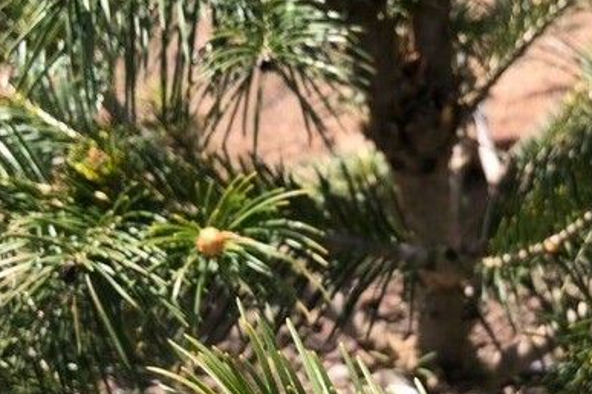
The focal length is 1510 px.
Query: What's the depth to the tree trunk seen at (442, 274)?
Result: ~108.2 cm.
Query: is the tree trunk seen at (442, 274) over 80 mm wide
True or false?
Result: False.
